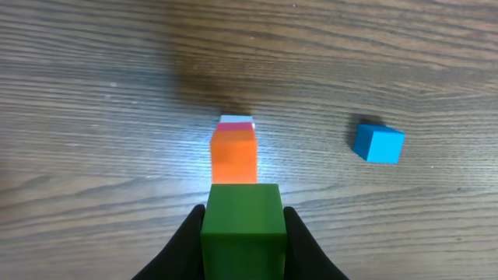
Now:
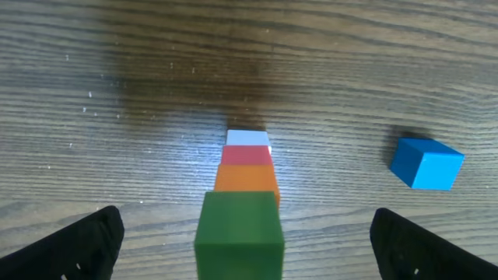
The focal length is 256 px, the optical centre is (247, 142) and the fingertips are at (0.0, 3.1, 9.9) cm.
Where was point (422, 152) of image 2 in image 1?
[373, 131]
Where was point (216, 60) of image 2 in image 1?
[213, 59]
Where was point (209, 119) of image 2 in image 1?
[206, 106]
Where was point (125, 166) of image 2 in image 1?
[137, 145]
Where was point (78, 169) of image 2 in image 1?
[98, 147]
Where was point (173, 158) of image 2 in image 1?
[176, 138]
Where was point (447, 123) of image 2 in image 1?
[394, 112]
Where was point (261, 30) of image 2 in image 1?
[248, 37]
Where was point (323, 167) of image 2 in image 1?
[298, 148]
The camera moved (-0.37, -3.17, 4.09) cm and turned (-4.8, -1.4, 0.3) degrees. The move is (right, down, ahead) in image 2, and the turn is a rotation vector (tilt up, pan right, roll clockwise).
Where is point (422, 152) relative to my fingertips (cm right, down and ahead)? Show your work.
In image 1: (373, 131)
Lens distortion: small
Without the rotation = (373, 131) rotated by (4.8, 1.4, -0.3) degrees = (382, 108)
Disparity in y = 108 - 152 = -44 px
Pixels from centre = 108 - 142 = -34 px
Depth = (focal length · move down - pixels from centre · move ahead) / disparity = (256 · (-3.17) - (-34) · 4.09) / (-44) = (-811.52 - (-139.06)) / (-44) = -672.46 / (-44) = 15.3 cm
Right of the camera = (x - centre x) · depth / focal length = (422 - 247) · 15.3 / 256 = 10.5 cm
Down from the camera = (y - centre y) · depth / focal length = (152 - 142) · 15.3 / 256 = 0.6 cm
From the fingertips = (right, down, depth) - fingertips = (10.5, 0.6, 15.3) - (0.0, 3.1, 9.9) = (10.5, -2.5, 5.4) cm
Would closing now pinch that exact spot? no
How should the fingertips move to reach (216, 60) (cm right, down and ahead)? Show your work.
In image 1: (213, 59)
Lens distortion: small
Without the rotation = (213, 59) rotated by (4.8, 1.4, -0.3) degrees = (218, 35)
Disparity in y = 35 - 60 = -25 px
Pixels from centre = 35 - 142 = -107 px
Depth = (focal length · move down - pixels from centre · move ahead) / disparity = (256 · (-3.17) - (-107) · 4.09) / (-25) = (-811.52 - (-437.63)) / (-25) = -373.89 / (-25) = 15.0 cm
Right of the camera = (x - centre x) · depth / focal length = (216 - 247) · 15.0 / 256 = -1.8 cm
Down from the camera = (y - centre y) · depth / focal length = (60 - 142) · 15.0 / 256 = -4.8 cm
From the fingertips = (right, down, depth) - fingertips = (-1.8, -4.8, 15.0) - (0.0, 3.1, 9.9) = (-1.8, -7.9, 5.1) cm
Would closing now pinch that exact spot? no
